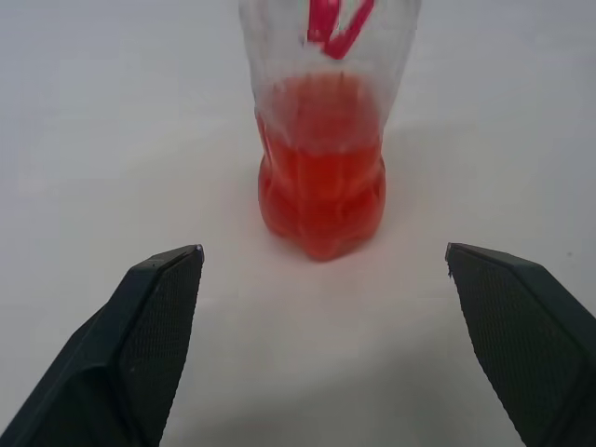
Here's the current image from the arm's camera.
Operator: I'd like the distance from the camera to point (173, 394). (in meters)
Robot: It's roughly 0.078 meters from the lens.
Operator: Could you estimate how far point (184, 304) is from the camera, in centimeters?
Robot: 8.7 centimeters from the camera.
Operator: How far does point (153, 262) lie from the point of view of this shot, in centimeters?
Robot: 8.1 centimeters from the camera.
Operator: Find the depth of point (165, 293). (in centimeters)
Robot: Its depth is about 7.5 centimeters.
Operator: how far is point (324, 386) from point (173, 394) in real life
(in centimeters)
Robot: About 7.0 centimeters apart.
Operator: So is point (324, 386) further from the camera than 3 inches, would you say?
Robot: yes
